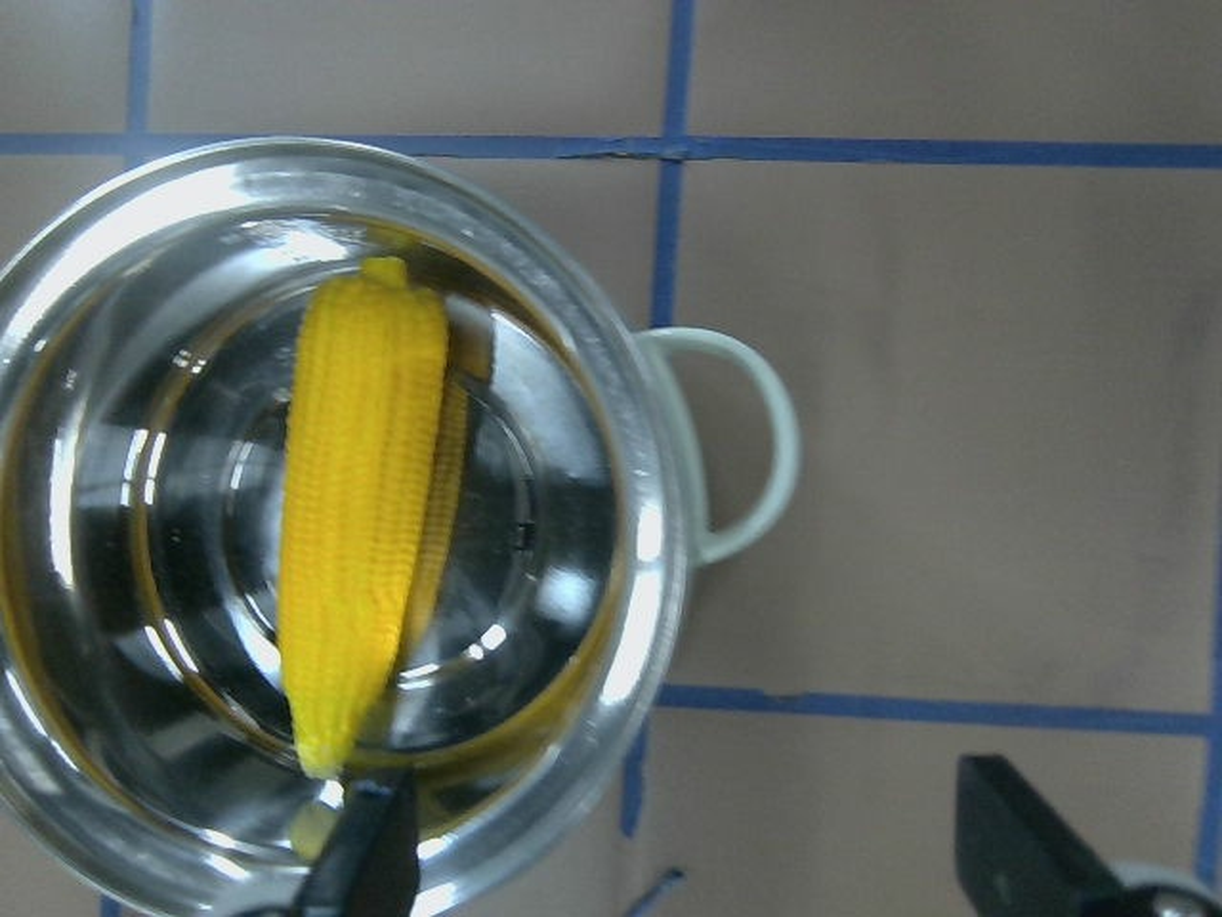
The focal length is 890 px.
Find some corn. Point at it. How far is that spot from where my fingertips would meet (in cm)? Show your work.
Where the fingertips would meet: pixel (681, 781), depth ≈ 16.0 cm
Corn: pixel (371, 344), depth ≈ 29.7 cm
Forward = object depth - fingertip depth = 29.7 - 16.0 = 13.7 cm
Right of the fingertips ≈ -9.3 cm
Down from the fingertips ≈ -9.7 cm
Straight-line distance = √(forward² + right² + down²) = √(13.7² + (-9.3)² + (-9.7)²) = 19.2 cm
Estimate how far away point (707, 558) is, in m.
0.262
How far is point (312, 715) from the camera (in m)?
0.312
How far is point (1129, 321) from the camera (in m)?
0.366
